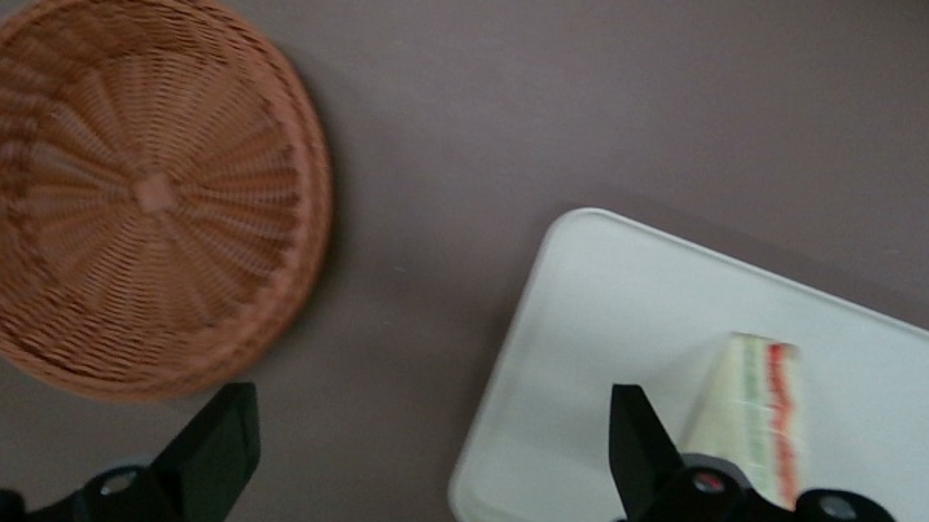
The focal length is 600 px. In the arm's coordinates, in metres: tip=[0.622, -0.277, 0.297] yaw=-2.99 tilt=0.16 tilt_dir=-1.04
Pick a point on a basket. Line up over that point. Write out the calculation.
Basket: pixel (158, 175)
Going straight down, the gripper lands at: (488, 261)
Offset right in the picture ≈ -0.247 m
Offset up in the picture ≈ 0.067 m
Picture right, in the arm's axes = (cos(yaw), sin(yaw)) = (cos(-2.99), sin(-2.99)) = (-0.989, -0.151)
Picture up, in the arm's axes = (-sin(yaw), cos(yaw)) = (0.151, -0.989)
Move = offset right × picture right + offset up × picture up = -0.247 × (-0.989, -0.151) + 0.067 × (0.151, -0.989) = (0.254, -0.029) m
Goal = tip + move = (0.622, -0.277) + (0.254, -0.029) = (0.876, -0.306) m
Distance to move = √(0.254² + (-0.029)²) = 0.256 m
Already lined up (within 0.02 m)? 0.256 ≥ 0.02, so no
